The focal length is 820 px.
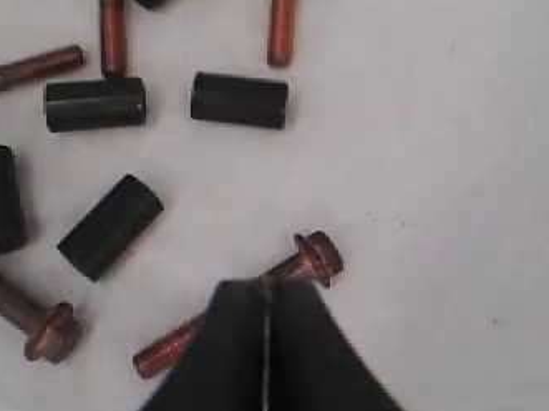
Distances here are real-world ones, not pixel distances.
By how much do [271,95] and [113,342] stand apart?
0.095 meters

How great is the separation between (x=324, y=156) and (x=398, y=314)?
0.059 metres

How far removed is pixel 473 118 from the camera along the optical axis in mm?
303

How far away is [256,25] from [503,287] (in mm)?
128

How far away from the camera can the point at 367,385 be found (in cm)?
8.9

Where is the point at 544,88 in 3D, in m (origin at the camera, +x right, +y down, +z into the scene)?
(0.102, -0.044, 0.310)

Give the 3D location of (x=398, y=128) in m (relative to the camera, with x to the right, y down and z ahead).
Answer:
(0.045, -0.028, 0.297)

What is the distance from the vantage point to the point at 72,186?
28.3 cm

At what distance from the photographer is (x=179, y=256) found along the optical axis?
0.275 m

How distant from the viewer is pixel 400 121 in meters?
0.298

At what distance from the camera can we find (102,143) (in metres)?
0.286

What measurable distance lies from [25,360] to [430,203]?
145 millimetres

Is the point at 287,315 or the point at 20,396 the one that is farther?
the point at 20,396

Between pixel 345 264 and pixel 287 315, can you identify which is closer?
pixel 287 315

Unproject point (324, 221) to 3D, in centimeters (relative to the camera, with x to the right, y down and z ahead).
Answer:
(1.7, 0.5, 28.3)

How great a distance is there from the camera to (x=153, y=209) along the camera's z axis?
268mm

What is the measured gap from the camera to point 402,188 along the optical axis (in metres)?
0.291

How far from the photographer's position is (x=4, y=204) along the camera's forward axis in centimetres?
26.5

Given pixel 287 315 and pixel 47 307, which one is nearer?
pixel 287 315

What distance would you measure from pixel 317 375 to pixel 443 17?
0.249m

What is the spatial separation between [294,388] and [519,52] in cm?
25.5
